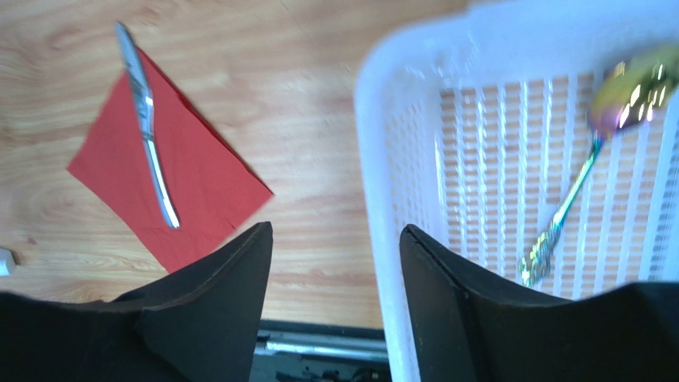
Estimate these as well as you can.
From the tips of the fingers, how far is it to the spoon at column 569, row 202?
a) 23.7 centimetres
b) 58.8 centimetres
c) 37.3 centimetres
a) 23.7 centimetres
